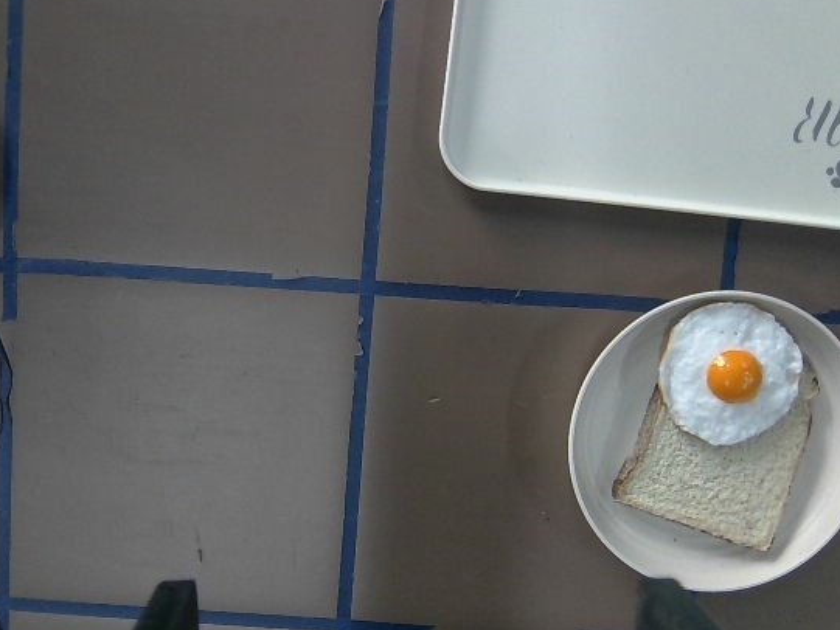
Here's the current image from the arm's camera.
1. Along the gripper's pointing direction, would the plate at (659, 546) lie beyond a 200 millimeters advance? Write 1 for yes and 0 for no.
1
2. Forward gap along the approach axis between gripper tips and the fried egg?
293 millimeters
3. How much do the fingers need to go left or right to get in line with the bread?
228 millimeters to the right
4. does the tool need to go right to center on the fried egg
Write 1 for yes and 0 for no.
1
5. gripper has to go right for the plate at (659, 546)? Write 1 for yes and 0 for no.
1
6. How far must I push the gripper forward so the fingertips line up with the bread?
305 millimeters
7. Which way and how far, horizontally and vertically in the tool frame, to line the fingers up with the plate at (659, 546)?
193 millimeters to the right, 117 millimeters down
